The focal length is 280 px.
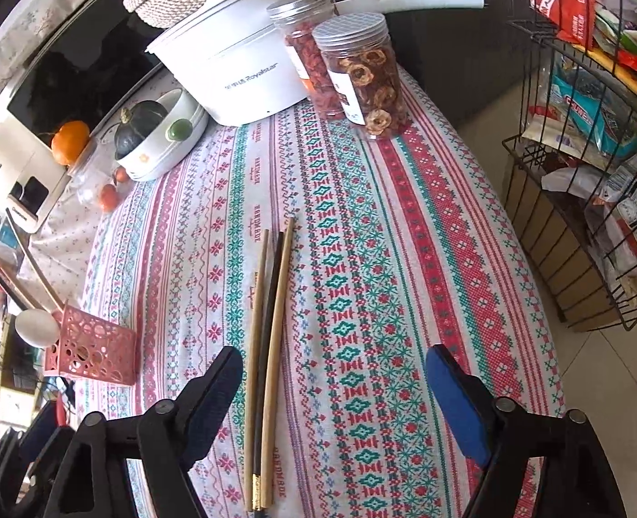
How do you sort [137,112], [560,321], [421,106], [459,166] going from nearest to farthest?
[459,166] < [421,106] < [137,112] < [560,321]

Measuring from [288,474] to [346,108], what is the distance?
0.297 meters

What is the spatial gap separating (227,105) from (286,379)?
0.306m

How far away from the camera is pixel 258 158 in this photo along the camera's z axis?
0.975 ft

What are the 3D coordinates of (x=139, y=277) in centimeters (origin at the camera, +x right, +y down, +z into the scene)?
(-22.6, 2.0, 29.9)

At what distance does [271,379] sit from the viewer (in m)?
0.183

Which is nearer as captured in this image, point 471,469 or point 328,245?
point 471,469

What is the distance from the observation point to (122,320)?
0.934 ft

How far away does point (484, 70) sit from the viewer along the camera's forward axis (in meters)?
0.466

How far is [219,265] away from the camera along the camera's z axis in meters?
0.253

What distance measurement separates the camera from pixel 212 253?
263mm

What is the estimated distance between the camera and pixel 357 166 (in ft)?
0.792

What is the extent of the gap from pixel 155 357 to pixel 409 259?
25.5 centimetres

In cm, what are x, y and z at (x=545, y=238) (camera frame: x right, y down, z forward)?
(32.5, -3.5, 30.4)

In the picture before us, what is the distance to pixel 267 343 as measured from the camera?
7.83 inches

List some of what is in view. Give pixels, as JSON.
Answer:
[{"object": "holder", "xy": [94, 350]}, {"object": "wire rack", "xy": [596, 183]}]

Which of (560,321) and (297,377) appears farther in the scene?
(560,321)

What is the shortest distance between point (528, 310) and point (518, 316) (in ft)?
0.033
